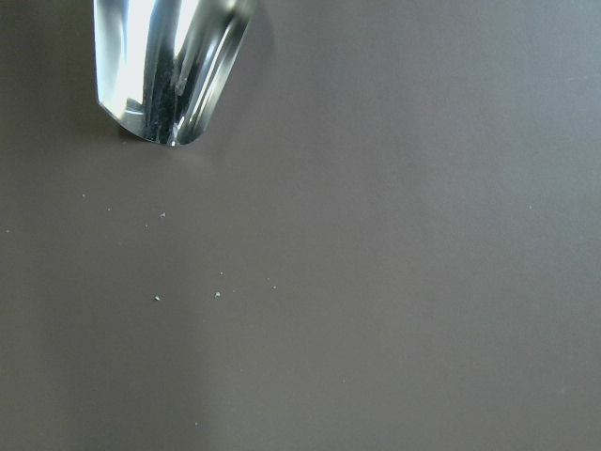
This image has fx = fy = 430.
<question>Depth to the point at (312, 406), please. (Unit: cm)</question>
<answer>It's roughly 29.5 centimetres from the lens.</answer>
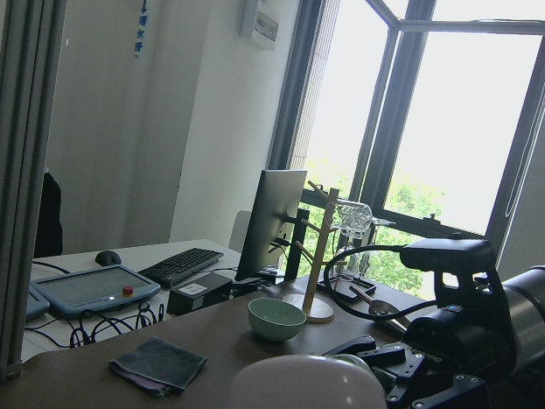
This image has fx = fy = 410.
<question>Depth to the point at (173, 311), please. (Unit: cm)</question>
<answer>It's roughly 113.9 centimetres from the lens.</answer>
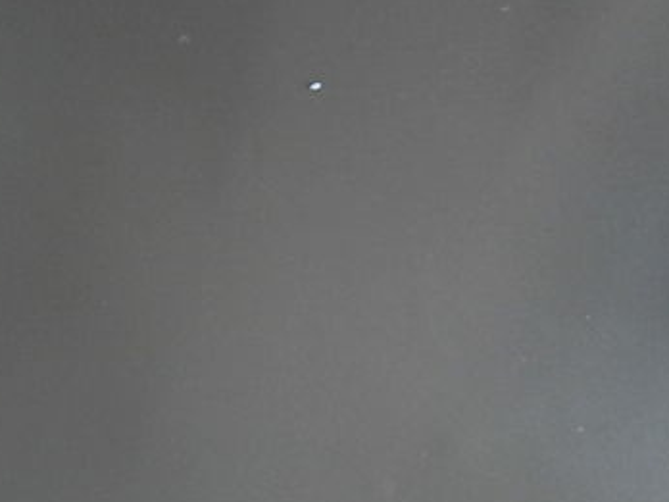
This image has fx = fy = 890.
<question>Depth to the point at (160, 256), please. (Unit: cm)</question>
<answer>It's roughly 31.1 centimetres from the lens.</answer>
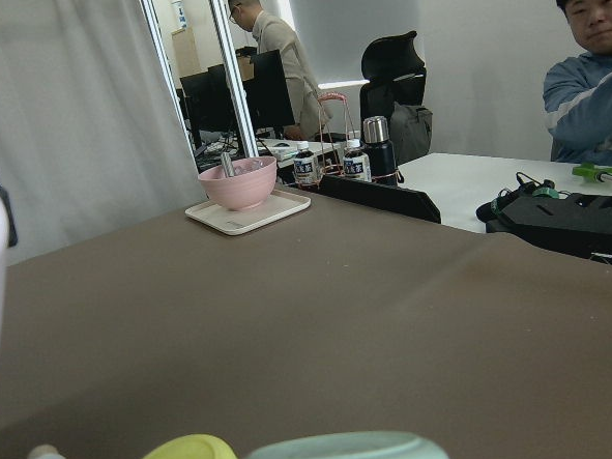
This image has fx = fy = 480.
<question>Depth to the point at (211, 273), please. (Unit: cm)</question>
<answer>It's roughly 84.6 centimetres from the lens.</answer>
